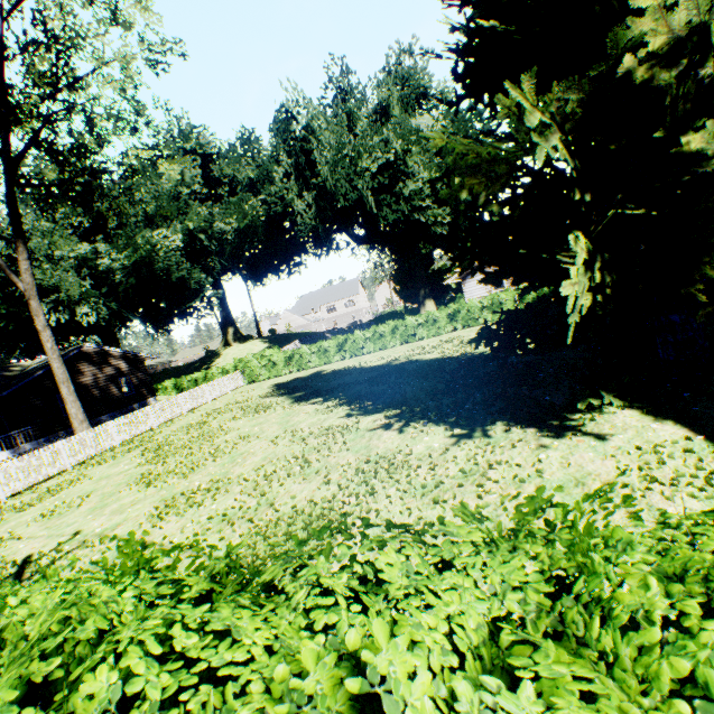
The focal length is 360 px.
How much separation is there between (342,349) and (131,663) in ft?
86.1

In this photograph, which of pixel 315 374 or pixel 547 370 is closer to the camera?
pixel 547 370

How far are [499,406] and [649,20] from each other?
6961 mm

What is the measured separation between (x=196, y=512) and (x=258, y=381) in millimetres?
22395

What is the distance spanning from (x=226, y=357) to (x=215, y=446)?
39965 mm

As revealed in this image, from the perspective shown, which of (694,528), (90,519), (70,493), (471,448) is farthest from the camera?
(70,493)

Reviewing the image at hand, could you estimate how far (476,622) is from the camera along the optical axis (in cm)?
137

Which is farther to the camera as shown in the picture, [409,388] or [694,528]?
[409,388]

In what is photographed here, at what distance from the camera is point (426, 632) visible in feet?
3.46

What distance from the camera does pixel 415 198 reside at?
93.5ft

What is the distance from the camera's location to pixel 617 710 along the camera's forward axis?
0.81 metres

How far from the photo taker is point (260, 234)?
1757 inches

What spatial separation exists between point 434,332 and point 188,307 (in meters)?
29.7

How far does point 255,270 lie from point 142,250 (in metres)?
21.3

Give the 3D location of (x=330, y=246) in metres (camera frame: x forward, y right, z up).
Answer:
(34.10, -2.57, 10.56)

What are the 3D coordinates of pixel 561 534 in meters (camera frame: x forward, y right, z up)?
(1.47, 0.83, -0.72)

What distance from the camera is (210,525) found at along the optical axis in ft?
22.6

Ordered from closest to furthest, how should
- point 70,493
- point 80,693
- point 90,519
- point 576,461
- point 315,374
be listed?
point 80,693
point 576,461
point 90,519
point 70,493
point 315,374

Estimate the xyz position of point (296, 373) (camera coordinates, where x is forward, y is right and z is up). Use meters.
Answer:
(28.07, -4.75, -1.31)

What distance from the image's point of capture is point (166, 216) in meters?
39.3

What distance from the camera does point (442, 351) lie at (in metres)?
18.6

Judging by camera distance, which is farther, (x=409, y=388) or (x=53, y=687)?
(x=409, y=388)

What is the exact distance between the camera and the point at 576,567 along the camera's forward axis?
4.22ft
